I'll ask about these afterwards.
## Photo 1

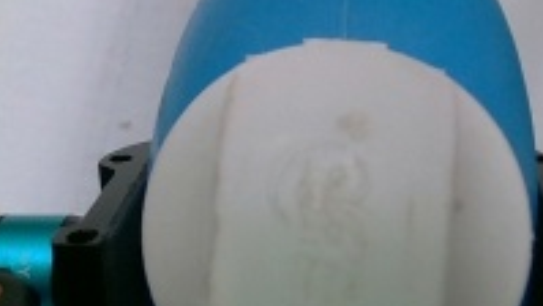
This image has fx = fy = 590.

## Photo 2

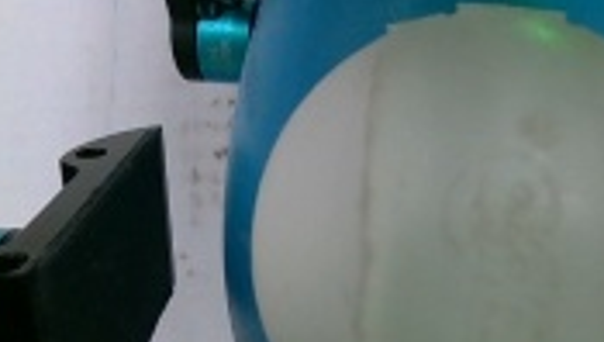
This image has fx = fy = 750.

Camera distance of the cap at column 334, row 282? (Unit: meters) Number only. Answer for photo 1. 0.064
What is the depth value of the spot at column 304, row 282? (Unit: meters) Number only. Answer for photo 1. 0.064
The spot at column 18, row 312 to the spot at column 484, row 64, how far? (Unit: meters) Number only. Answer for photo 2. 0.067
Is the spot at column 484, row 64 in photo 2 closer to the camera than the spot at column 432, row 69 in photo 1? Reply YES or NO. YES
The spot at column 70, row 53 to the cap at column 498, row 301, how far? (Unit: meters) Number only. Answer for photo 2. 0.346
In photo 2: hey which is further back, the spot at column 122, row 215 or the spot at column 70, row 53 spot at column 70, row 53
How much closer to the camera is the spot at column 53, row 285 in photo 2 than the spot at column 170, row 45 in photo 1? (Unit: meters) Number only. 0.280
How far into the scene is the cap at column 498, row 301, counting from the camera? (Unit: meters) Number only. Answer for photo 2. 0.034
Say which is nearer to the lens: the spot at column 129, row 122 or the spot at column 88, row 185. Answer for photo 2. spot at column 88, row 185
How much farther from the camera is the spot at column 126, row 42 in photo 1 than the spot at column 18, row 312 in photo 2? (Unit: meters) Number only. 0.286
